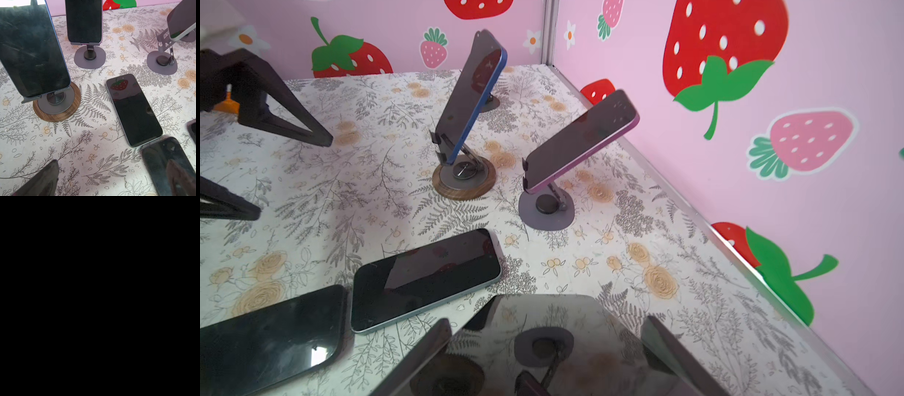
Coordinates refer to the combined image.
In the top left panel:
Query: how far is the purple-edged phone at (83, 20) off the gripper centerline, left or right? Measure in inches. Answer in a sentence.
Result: The side offset from the fingertips to the purple-edged phone at (83, 20) works out to 2.2 in left.
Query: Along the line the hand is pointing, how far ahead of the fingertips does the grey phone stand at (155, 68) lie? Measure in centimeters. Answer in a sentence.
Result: Only counting the approach direction, the grey phone stand at (155, 68) is forward of the fingertip plane by 23.4 cm.
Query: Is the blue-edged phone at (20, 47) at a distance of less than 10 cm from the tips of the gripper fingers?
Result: No
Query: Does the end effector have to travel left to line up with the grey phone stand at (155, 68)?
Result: No
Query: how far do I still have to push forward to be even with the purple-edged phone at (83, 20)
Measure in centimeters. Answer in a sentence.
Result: Ignoring sideways offset, the purple-edged phone at (83, 20) is ahead of the fingertips along the tool axis by 20.0 cm.
